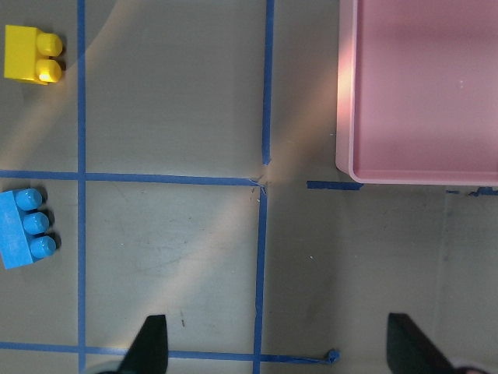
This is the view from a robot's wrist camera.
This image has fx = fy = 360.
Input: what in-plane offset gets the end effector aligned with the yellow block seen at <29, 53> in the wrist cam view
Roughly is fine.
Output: Left 278 mm, up 187 mm
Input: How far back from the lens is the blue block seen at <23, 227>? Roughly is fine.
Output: 451 mm
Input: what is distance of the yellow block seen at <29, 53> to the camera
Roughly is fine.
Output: 429 mm
